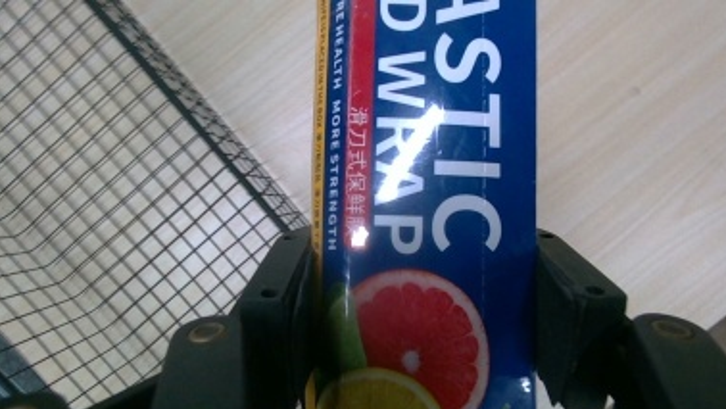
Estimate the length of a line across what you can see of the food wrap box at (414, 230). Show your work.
Real size ≈ 4.6 cm
Endpoints: (314, 230), (534, 230)
Size in pixels = 534 − 314 = 220 px
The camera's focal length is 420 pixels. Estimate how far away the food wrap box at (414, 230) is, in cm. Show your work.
Distance = focal length × real size / size in pixels = 420 × 4.6 / 220 = 8.8 cm
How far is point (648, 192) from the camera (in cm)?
25.8
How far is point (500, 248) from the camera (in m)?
0.086
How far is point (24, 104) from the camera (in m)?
0.250
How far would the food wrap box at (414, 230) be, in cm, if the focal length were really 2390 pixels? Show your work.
Distance = focal length × real size / size in pixels = 2390 × 4.6 / 220 = 50.0 cm
